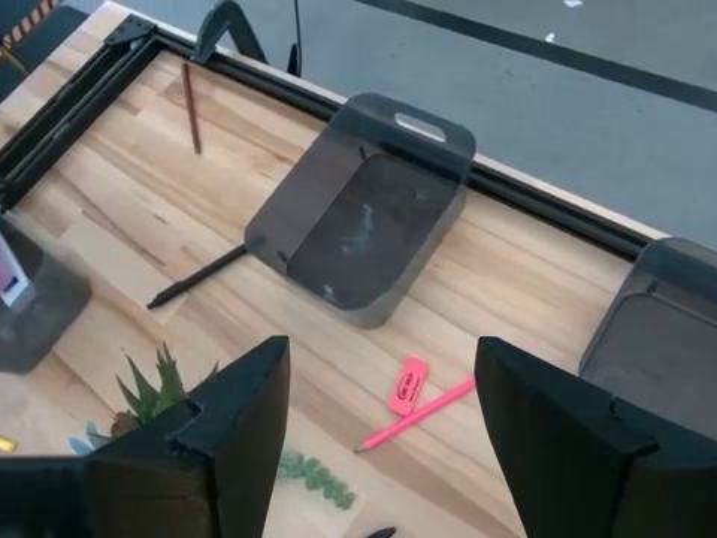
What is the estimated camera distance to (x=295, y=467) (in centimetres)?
41.3

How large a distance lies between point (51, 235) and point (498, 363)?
0.640 metres

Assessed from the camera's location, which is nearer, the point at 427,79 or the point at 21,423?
the point at 21,423

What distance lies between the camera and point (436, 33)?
1730 millimetres

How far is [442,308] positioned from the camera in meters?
0.454

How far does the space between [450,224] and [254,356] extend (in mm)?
410

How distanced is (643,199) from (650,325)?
1.087 m

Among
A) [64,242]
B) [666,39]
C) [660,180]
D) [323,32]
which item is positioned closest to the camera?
[64,242]

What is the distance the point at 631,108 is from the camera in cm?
145.7

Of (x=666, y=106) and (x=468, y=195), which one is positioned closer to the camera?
(x=468, y=195)

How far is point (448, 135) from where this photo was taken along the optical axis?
0.445m

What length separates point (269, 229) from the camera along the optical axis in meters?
0.450

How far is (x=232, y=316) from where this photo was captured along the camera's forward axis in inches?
19.40

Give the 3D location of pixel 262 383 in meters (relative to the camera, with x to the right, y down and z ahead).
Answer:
(-0.016, 0.019, 0.080)

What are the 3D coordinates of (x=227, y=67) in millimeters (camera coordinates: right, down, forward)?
(-172, -263, 632)

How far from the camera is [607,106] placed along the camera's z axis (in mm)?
1473

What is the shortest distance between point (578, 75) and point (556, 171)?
36.5cm
